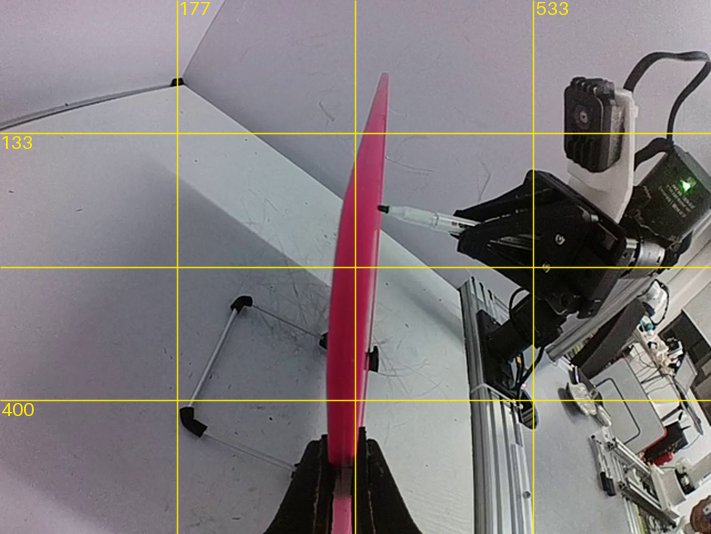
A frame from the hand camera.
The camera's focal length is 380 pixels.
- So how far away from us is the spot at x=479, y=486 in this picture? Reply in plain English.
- The camera's distance to the spot at x=479, y=486 comes out to 38.5cm.
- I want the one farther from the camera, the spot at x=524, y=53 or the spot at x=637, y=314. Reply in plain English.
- Comparing the spot at x=637, y=314 and the spot at x=524, y=53, the more distant object is the spot at x=637, y=314.
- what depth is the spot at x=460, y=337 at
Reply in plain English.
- The distance from the camera to the spot at x=460, y=337 is 62.1cm.
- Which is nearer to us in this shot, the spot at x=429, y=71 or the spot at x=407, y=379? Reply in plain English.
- In this photo, of the spot at x=429, y=71 and the spot at x=407, y=379, the one closer to the camera is the spot at x=407, y=379.
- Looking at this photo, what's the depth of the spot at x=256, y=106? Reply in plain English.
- Along the camera's viewing axis, the spot at x=256, y=106 is 69.4cm out.
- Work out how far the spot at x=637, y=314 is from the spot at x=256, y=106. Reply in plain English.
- The Euclidean distance from the spot at x=637, y=314 to the spot at x=256, y=106 measures 162.0cm.
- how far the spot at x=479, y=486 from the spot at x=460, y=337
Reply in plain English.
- The vector from the spot at x=479, y=486 to the spot at x=460, y=337 has a length of 27.8cm.
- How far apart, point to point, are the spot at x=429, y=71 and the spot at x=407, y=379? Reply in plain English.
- The spot at x=429, y=71 and the spot at x=407, y=379 sit about 51.4cm from each other.
